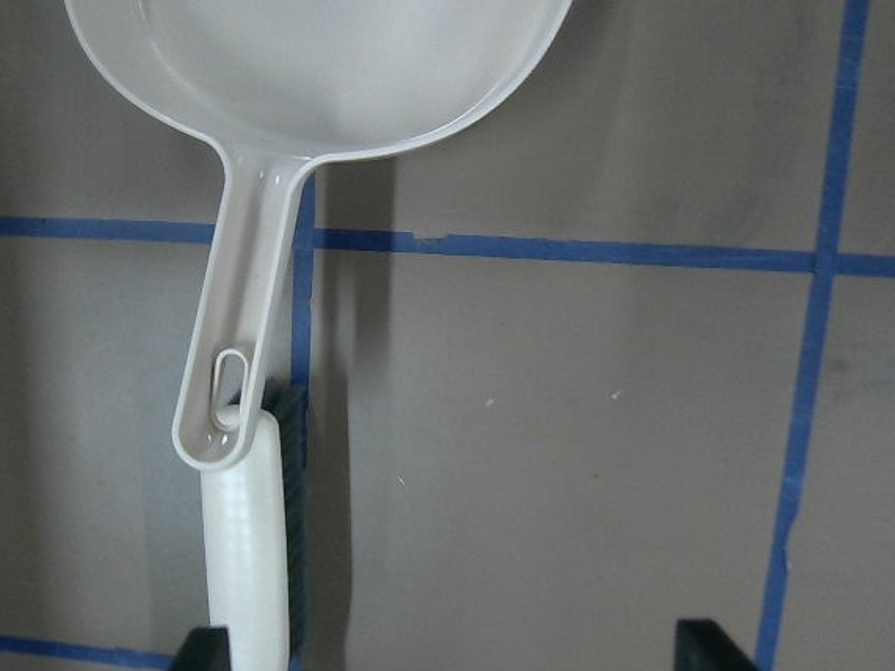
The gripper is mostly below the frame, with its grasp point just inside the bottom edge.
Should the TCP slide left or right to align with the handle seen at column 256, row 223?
left

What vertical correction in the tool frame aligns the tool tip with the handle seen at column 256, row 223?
108 millimeters up

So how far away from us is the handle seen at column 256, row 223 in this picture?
about 292 millimeters

